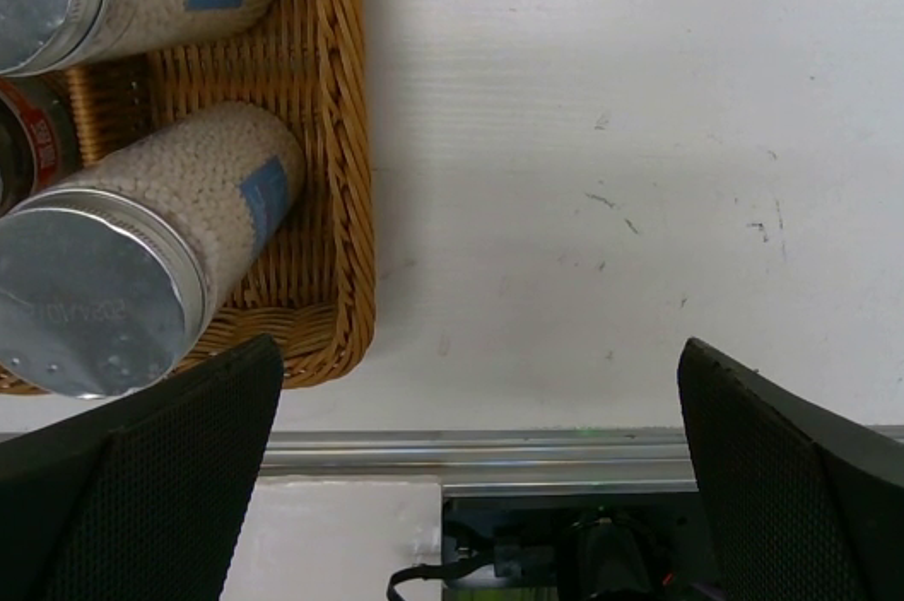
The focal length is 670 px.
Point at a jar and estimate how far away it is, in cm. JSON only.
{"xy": [93, 287], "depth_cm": 17.1}
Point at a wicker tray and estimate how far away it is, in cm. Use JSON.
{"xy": [306, 292], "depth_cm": 34.0}
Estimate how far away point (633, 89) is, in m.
0.316
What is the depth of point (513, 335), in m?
0.367
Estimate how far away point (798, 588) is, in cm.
8.8
